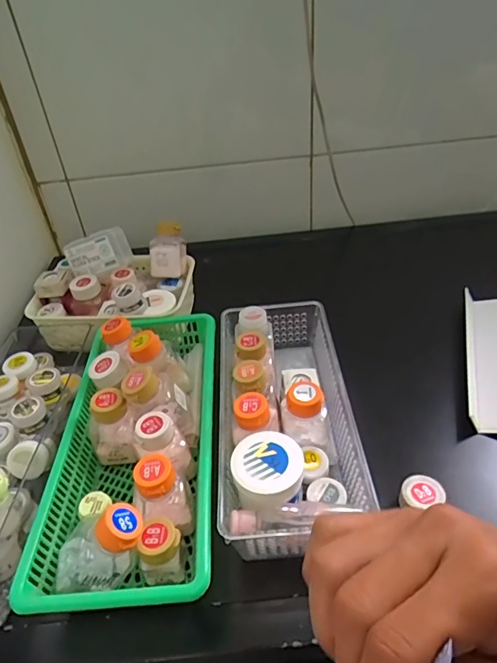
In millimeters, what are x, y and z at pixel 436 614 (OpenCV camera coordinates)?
(69, 103, 169)

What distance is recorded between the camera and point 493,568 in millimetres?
176

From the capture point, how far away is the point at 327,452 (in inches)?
16.10

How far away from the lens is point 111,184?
0.74 metres

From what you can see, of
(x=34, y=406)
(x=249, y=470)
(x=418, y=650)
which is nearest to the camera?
(x=418, y=650)

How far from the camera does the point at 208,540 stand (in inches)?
12.69

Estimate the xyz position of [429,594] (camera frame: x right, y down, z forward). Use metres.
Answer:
(0.069, 0.101, 0.177)

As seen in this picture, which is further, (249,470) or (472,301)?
(472,301)

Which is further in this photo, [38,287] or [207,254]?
[207,254]

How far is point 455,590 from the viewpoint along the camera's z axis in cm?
17.3

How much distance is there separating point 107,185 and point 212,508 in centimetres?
57.3

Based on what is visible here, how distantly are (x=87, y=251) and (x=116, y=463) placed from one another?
26.4 centimetres

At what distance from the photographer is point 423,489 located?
1.250 ft

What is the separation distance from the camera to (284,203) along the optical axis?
773 mm

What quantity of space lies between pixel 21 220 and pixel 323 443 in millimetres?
575

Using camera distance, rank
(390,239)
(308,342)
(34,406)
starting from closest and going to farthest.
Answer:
(34,406) < (308,342) < (390,239)

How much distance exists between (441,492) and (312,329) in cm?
21.9

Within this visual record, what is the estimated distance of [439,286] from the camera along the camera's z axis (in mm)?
723

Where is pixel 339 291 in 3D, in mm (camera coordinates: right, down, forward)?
(150, -66, 760)

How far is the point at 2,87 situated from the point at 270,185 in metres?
0.40

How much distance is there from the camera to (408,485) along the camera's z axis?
1.265 ft

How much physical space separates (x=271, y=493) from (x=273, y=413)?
9.2 centimetres

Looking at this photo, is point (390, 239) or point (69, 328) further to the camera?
point (390, 239)
